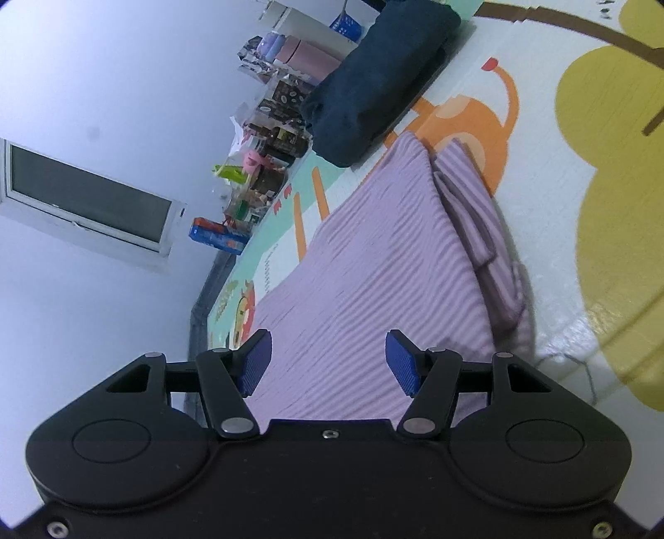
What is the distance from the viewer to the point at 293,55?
1.781ft

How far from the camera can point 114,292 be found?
159.9 centimetres

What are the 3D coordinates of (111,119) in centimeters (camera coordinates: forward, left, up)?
(108.0, 106.0, 69.5)

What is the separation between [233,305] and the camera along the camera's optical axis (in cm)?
76.1

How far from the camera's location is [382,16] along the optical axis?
385 mm

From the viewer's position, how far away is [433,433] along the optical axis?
0.052m

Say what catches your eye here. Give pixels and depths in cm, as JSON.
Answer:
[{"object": "striped garment", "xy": [374, 270], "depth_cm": 26.4}, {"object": "folded dark navy garment", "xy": [374, 83], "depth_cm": 34.3}]

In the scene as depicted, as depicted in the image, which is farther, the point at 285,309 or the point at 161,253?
the point at 161,253

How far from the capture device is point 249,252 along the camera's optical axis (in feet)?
2.501

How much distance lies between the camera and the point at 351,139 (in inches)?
14.99

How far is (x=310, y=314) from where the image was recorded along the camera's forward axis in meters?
0.341

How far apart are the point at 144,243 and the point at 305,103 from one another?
5.719ft

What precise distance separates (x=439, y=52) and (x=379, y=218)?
23.4cm

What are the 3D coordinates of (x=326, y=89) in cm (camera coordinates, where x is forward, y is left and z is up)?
(48.8, 1.0, 31.1)

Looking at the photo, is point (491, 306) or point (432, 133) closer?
point (491, 306)

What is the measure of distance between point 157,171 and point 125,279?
2.628 ft

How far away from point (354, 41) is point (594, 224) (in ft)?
2.376
